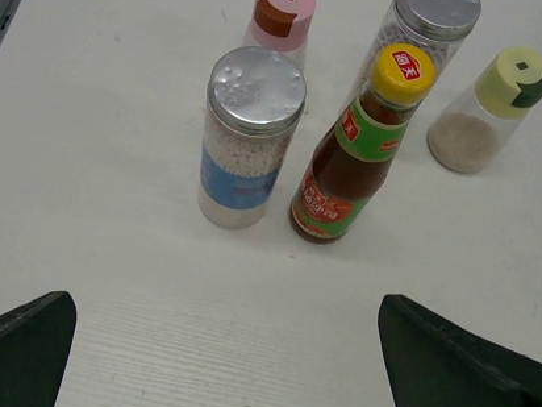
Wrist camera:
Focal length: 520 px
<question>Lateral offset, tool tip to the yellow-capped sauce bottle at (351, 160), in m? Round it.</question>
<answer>About 0.07 meters to the right, I think.</answer>
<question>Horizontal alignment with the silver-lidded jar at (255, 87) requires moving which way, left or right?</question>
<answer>Right.</answer>
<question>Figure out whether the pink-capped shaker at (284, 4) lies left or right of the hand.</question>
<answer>Right!</answer>
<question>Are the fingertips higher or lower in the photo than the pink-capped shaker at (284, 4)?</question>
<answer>The fingertips are lower in the photo.</answer>
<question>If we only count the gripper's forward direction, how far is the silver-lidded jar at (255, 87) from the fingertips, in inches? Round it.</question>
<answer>Still 7 inches.</answer>
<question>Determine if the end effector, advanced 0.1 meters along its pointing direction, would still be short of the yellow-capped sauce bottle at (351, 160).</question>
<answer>yes</answer>
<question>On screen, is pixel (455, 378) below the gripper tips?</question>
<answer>Yes.</answer>
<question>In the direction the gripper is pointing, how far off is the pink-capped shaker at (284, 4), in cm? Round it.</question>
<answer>Close to 29 centimeters.</answer>
